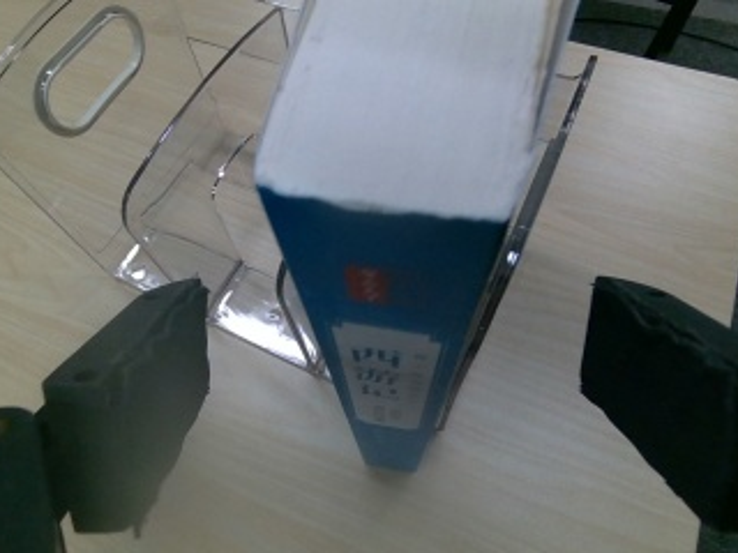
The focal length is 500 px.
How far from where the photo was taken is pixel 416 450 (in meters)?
0.193

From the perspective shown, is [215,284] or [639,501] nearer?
[639,501]

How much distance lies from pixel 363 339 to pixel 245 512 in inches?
8.50

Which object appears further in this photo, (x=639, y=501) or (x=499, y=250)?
(x=639, y=501)

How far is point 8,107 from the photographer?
8.83 inches

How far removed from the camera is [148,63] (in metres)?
0.294

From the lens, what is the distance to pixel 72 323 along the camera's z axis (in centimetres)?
31.8

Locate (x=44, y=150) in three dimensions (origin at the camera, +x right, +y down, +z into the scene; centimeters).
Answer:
(-16.6, -6.4, 24.9)

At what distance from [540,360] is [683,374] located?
0.230 m

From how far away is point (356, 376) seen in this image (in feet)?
0.371

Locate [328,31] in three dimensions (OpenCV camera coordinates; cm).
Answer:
(-0.5, -3.1, 6.4)

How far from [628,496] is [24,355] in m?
0.361

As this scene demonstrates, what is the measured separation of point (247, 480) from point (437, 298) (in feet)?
0.783

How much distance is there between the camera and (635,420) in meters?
0.084

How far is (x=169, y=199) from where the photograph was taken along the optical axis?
0.775ft

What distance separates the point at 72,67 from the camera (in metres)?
0.432

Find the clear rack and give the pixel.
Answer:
(153, 171)
